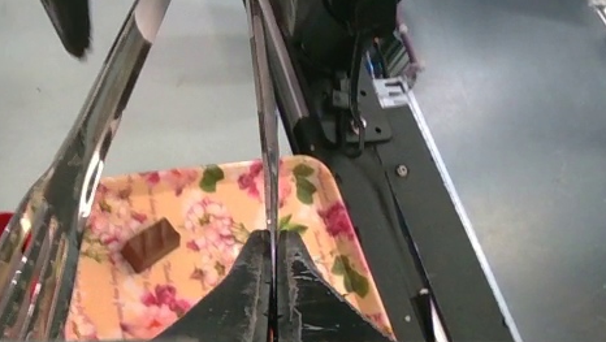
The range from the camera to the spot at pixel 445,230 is 47.9 cm.
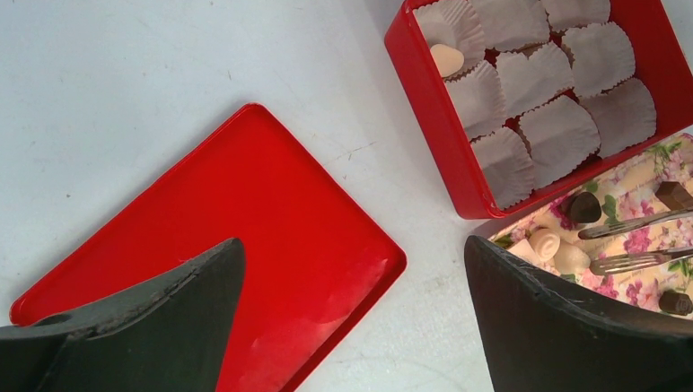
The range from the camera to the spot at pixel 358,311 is 33.9 cm.
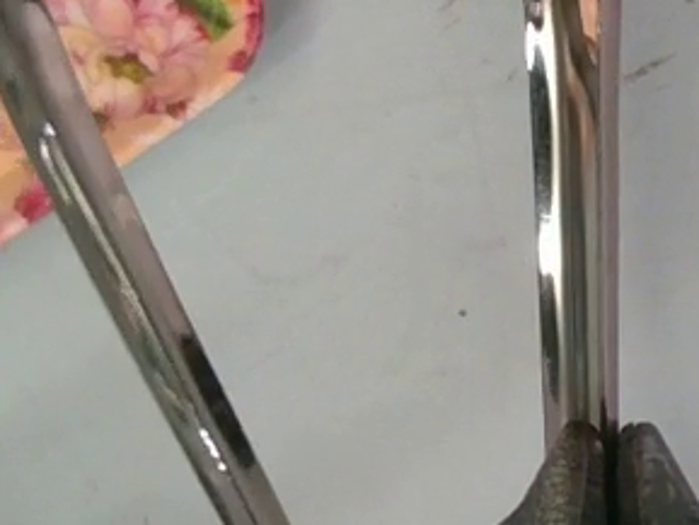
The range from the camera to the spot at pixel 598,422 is 13.5 cm.
